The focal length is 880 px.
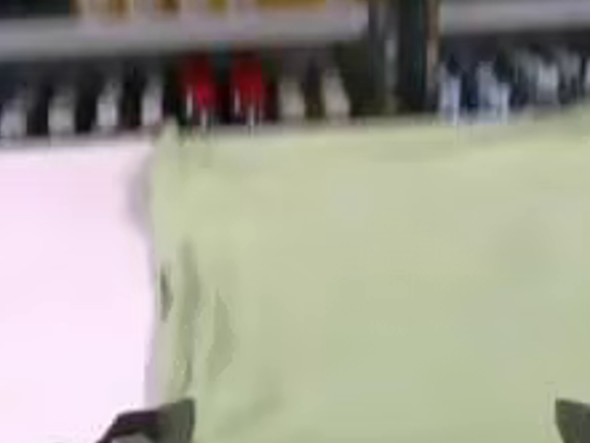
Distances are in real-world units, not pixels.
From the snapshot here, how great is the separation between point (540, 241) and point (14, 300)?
289 mm

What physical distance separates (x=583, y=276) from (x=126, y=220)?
267mm

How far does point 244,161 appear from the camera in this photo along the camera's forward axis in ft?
1.996

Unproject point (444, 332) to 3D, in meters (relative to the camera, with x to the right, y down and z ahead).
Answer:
(0.072, 0.053, 0.422)

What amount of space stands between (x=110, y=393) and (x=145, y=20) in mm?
1016

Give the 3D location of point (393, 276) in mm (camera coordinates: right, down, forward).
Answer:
(53, 29, 470)

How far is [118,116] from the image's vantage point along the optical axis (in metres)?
1.424

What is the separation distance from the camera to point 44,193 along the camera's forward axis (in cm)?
57.5

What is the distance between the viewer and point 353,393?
1.250 ft

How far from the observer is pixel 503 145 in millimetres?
610

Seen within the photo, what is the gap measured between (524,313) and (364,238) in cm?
10.9

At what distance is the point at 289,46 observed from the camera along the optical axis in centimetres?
158.6

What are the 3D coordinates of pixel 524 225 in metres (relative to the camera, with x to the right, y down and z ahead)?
(0.136, 0.002, 0.516)

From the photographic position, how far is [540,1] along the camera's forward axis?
134.8 centimetres

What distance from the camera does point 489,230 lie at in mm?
514

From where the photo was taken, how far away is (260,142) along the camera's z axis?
62.9cm
